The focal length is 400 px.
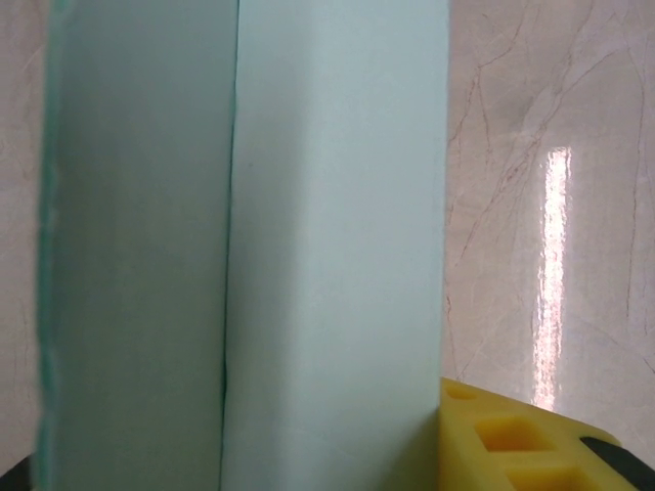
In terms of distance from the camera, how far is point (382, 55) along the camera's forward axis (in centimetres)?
6.5

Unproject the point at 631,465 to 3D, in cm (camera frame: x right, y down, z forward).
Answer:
(4.4, 3.1, 5.7)

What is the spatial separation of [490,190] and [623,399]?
10.0cm

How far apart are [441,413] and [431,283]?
2.4 cm

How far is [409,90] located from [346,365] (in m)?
0.05

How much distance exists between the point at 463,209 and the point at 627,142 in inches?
2.94

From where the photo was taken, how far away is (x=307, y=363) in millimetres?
61

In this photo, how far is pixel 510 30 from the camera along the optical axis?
0.17 m

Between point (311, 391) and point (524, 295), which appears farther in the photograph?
point (524, 295)

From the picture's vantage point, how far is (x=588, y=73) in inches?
6.74

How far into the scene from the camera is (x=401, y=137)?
0.07 meters

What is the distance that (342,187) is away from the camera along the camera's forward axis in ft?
0.21

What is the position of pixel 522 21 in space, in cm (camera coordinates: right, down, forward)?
(8.8, -9.9, 17.5)

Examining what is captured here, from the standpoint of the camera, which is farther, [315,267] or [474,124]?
[474,124]

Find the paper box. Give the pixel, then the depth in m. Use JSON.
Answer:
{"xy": [307, 205], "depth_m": 0.061}

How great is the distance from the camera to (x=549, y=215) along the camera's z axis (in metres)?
0.17

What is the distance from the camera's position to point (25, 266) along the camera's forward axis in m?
0.18

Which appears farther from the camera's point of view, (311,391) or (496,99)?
(496,99)
